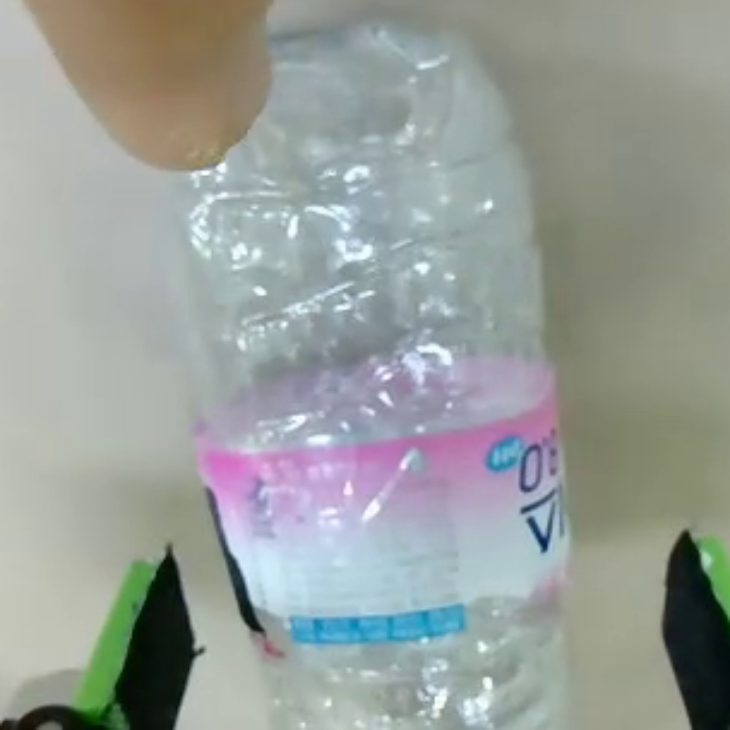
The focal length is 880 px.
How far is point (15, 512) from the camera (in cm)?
17.3
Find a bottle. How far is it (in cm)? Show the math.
Pixel: (375, 464)
Edge pixels: (201, 461), (557, 427)
Span in pixels = √((557 − 201)² + (461 − 427)²) = 358 px
Physical span ≈ 5.1 cm
Depth = focal length × physical span ÷ span in pixels = 880 × 5.1 ÷ 358 = 12.5 cm
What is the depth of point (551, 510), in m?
0.12
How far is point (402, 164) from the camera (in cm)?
11.6
